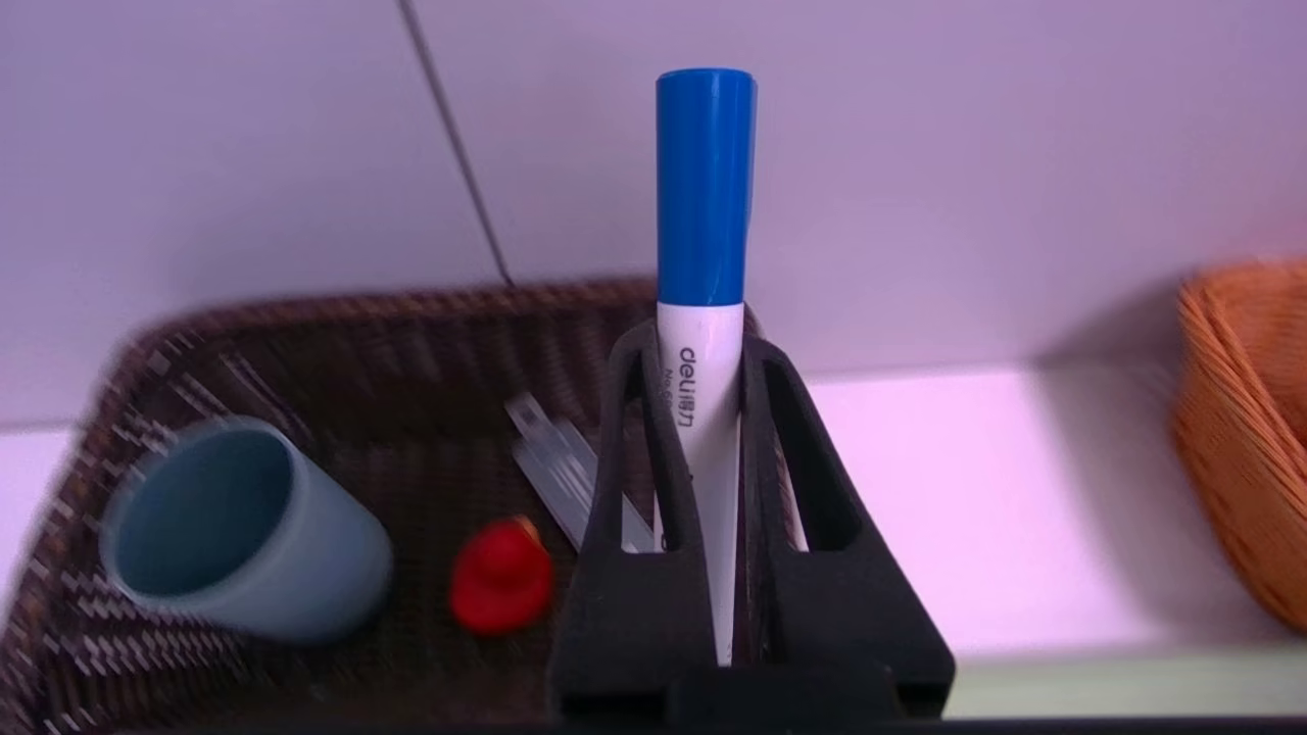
The real-world width of the small red toy is close to 2.0 inches.
The camera depth at the small red toy is 12.4 inches.
The 3D distance between the dark basket @ <383, 376> and the small red toy @ <501, 585> comes to 4.9 inches.
